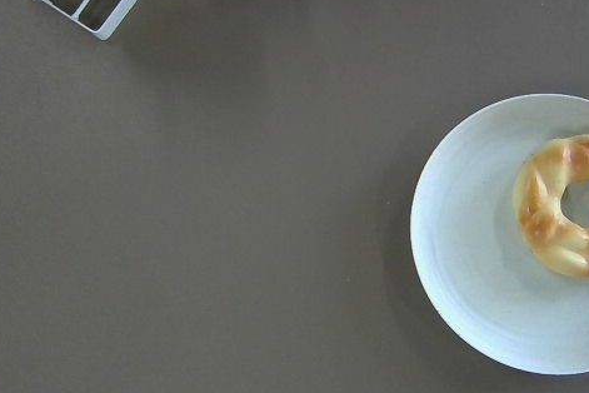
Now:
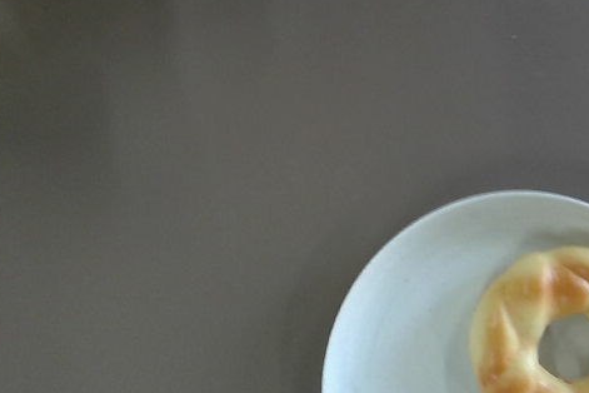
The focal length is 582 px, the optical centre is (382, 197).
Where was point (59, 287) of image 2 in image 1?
[215, 194]
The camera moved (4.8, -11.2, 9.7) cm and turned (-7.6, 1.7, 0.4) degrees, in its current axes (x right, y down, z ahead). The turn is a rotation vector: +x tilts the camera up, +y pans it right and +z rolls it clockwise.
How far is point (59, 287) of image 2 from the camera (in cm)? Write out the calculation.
Same point in image 1: (215, 194)
Lens distortion: small
Corrected for the turn = (215, 194) rotated by (7.6, -1.7, -0.4) degrees = (194, 117)
Disparity in y = 117 − 287 = -170 px
Pixels from centre = 117 − 197 = -80 px
Depth = (focal length × move down − pixels from centre × move ahead) ÷ disparity = (582 × (-11.2) − (-80) × 9.7) ÷ (-170) = (-6518.4 − (-776)) ÷ (-170) = -5742.4 ÷ (-170) = 33.8 cm
